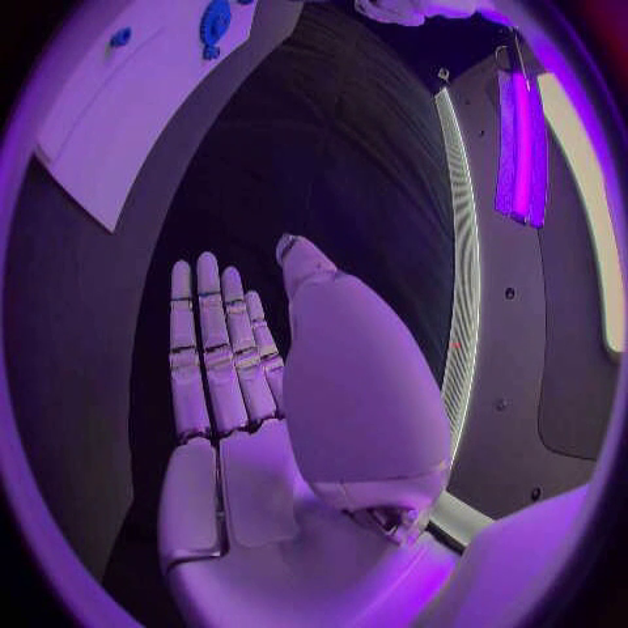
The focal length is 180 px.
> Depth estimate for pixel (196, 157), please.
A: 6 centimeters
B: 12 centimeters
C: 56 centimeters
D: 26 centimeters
D
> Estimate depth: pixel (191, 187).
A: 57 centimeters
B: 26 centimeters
B
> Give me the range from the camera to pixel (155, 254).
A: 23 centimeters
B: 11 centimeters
A
